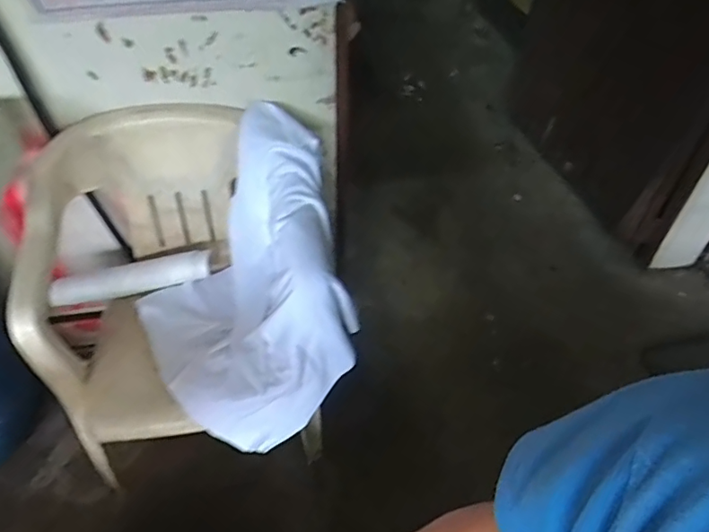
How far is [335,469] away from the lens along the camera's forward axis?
1.39m

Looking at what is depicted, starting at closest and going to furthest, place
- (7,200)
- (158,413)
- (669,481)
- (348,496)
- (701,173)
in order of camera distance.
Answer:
(669,481) → (158,413) → (7,200) → (348,496) → (701,173)

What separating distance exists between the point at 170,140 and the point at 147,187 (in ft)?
0.42

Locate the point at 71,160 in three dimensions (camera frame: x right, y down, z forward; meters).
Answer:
(-0.579, -0.217, 1.054)

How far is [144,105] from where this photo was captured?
1.03m

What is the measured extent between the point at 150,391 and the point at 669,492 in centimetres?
101.2

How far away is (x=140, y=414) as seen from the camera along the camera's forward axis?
1.00m

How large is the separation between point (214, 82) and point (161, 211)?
31.5 centimetres

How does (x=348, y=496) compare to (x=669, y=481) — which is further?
(x=348, y=496)

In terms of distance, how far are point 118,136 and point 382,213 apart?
1041 mm

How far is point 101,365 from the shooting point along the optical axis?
1027 mm

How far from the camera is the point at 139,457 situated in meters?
1.24

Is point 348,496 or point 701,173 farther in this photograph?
point 701,173

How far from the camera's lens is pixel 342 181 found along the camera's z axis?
183.1 centimetres

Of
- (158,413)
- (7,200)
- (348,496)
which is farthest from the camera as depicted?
(348,496)

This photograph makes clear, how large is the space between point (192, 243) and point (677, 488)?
1.18 meters

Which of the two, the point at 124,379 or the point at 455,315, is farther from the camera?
the point at 455,315

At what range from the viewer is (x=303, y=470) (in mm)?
1388

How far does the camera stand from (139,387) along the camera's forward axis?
103.0 centimetres

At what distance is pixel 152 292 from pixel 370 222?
0.90m

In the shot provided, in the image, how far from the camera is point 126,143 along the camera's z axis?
106.4 centimetres

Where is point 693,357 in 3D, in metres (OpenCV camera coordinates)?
(1.050, 0.284, 1.595)

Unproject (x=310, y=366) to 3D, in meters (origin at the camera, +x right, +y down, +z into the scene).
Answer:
(-0.085, 0.197, 1.007)
